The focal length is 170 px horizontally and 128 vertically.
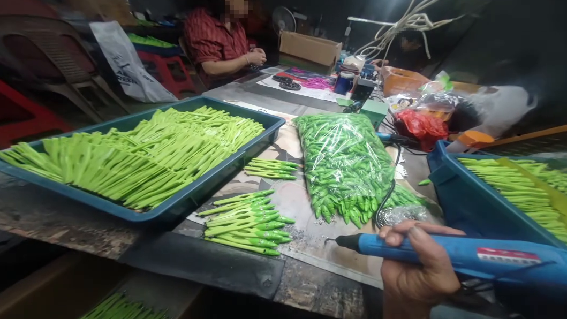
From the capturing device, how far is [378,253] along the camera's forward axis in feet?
0.574

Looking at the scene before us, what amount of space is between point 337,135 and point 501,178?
315mm

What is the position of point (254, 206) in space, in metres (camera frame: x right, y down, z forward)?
(-0.053, 0.117, 0.311)

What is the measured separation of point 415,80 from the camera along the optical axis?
50.19 inches

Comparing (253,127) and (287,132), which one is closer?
(253,127)

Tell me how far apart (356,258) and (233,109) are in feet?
1.924

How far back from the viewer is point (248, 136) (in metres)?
0.453

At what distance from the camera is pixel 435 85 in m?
0.771

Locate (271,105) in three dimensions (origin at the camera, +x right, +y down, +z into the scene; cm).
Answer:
(-4.7, -29.8, 75.5)

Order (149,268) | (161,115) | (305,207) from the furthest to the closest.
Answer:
(161,115), (305,207), (149,268)

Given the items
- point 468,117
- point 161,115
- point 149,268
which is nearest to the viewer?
point 149,268

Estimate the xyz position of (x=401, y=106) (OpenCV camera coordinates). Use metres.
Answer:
(0.599, -0.355, 0.834)

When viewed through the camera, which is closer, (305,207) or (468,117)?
(305,207)

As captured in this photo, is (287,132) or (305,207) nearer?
(305,207)

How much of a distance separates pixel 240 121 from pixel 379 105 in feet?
1.661

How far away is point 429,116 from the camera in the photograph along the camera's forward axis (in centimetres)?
65.2

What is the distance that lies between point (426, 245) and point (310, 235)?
19.0 cm

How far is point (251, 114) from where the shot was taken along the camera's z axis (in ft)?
1.770

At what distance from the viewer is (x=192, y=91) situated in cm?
226.2

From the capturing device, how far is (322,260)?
24.6cm

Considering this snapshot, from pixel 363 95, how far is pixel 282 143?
2.315 feet

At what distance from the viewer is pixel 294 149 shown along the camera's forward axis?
0.497 m

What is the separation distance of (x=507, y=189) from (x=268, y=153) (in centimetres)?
47.6
